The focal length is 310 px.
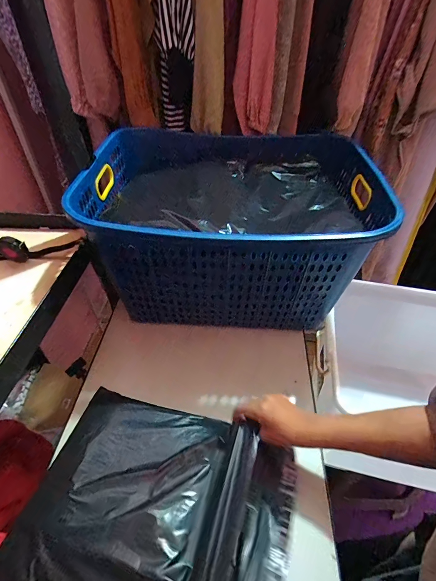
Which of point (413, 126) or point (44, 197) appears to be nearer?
point (413, 126)

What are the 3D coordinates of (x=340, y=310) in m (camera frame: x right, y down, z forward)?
(0.333, 0.053, 0.846)

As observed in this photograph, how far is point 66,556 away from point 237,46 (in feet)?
3.142

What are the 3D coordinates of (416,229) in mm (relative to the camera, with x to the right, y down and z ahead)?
(668, -205, 1052)

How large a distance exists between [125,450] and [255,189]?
21.38 inches

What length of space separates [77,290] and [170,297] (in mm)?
841

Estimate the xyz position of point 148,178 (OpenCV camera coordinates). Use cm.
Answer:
(-17.1, -27.7, 77.3)

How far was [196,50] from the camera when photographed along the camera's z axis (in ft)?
2.257

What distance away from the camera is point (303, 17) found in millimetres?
616

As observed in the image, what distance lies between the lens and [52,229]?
0.678 m

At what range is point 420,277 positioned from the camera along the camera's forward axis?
126.1cm

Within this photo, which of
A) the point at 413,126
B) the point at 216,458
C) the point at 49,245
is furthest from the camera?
the point at 413,126

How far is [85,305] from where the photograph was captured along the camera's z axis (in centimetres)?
131.6

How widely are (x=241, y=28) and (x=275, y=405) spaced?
764 mm

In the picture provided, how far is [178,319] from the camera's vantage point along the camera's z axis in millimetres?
686

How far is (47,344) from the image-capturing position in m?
1.107

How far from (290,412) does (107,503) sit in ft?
0.935

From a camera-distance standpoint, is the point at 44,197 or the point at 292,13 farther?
the point at 44,197

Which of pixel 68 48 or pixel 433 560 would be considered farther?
pixel 68 48

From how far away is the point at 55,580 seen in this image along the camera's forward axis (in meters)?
0.390

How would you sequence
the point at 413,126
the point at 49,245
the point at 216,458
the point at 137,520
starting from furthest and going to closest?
the point at 413,126 → the point at 49,245 → the point at 216,458 → the point at 137,520

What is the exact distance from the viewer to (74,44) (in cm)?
67.0

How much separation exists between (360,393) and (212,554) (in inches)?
25.72
